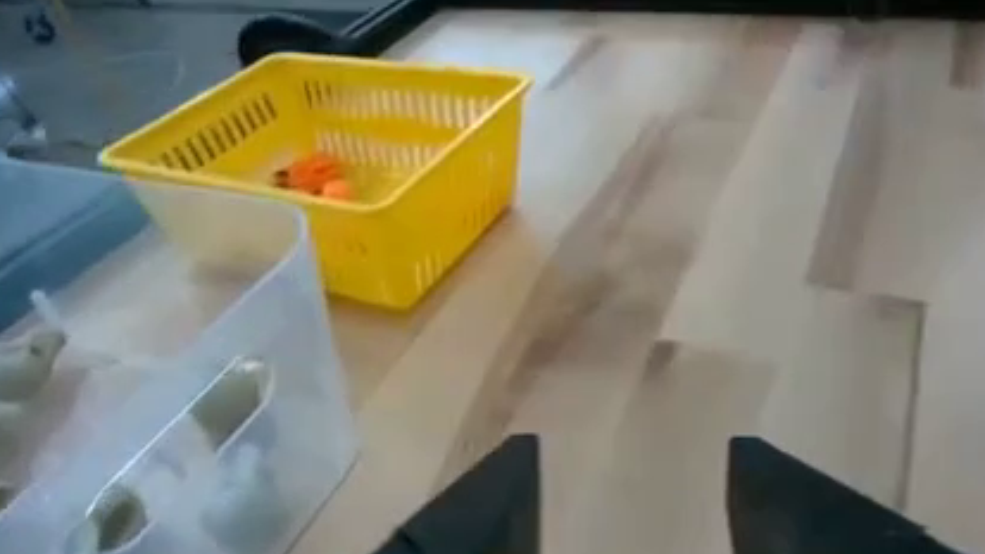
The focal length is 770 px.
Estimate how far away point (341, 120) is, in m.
0.385
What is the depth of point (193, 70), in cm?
309.5
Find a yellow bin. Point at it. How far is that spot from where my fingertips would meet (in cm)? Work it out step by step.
Where the fingertips would meet: at (637, 470), depth ≈ 11.0 cm
Yellow bin: at (419, 124), depth ≈ 36.2 cm
Ahead = object depth - fingertip depth = 36.2 - 11.0 = 25.2 cm
Right of the fingertips ≈ -7.9 cm
Down from the fingertips ≈ -11.8 cm
Distance = sqrt(ahead^2 + right^2 + down^2) = sqrt(25.2^2 + (-7.9)^2 + (-11.8)^2) = 28.9 cm
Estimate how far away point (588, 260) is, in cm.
31.9
